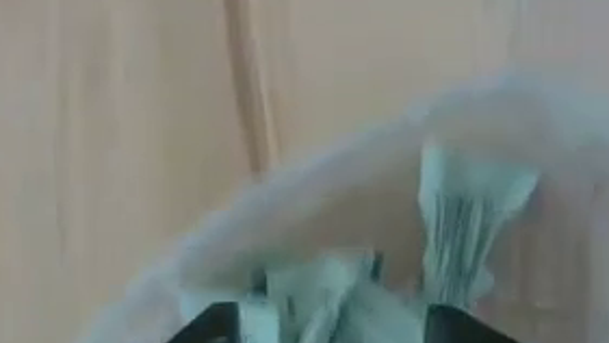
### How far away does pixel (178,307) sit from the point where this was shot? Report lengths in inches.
It's about 7.6 inches away.

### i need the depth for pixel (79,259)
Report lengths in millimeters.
Pixel (79,259) sits about 196 millimeters away.

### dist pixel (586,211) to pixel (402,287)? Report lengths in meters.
Somewhere around 0.050 meters.

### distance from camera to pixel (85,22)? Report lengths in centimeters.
Approximately 19.4 centimeters.

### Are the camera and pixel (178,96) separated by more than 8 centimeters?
Yes

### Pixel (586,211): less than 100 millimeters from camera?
No

